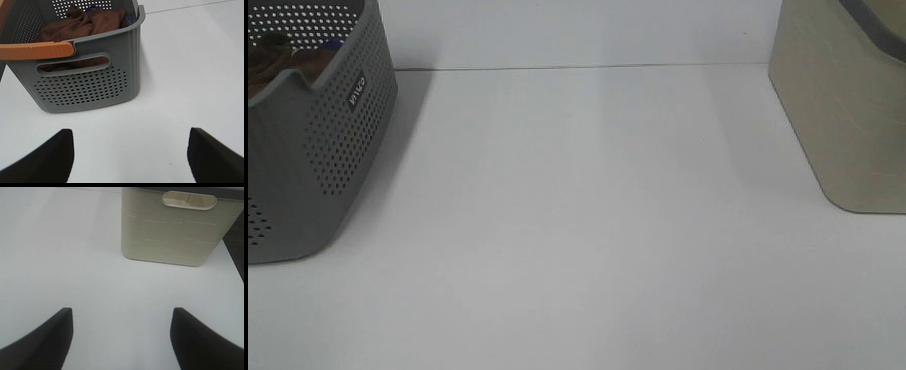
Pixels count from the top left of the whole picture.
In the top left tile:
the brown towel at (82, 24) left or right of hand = left
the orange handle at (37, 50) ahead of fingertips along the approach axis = 0.20 m
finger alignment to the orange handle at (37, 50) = left 0.14 m; up 0.02 m
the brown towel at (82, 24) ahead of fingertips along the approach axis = 0.42 m
